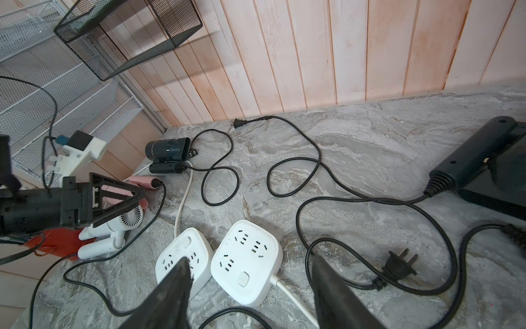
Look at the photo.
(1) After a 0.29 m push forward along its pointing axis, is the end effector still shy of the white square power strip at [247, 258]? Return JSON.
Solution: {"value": false}
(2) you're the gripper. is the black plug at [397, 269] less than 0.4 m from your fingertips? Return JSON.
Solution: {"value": true}
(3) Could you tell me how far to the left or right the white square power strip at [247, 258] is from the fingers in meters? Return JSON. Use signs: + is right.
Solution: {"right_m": -0.009}
